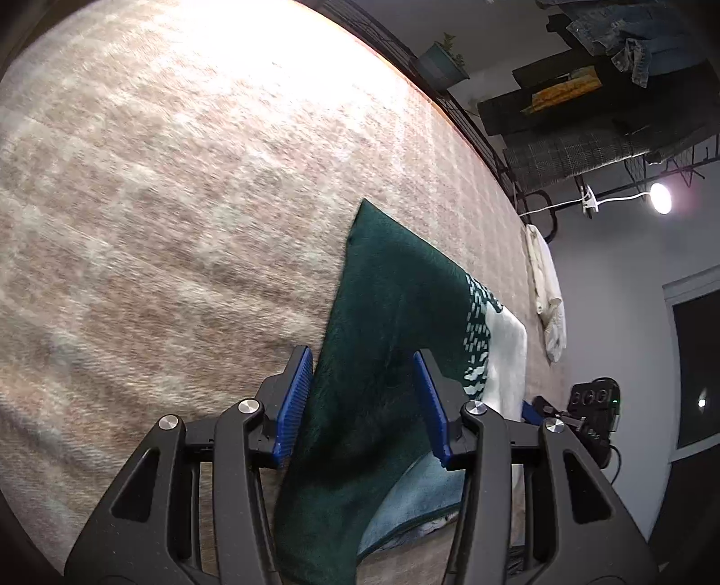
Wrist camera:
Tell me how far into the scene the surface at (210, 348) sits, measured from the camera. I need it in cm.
Roughly 10.0 cm.
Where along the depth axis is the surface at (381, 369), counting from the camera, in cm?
I'd say 14.6 cm.
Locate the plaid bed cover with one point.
(179, 202)
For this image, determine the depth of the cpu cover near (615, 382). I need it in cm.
I can't spot any cpu cover.
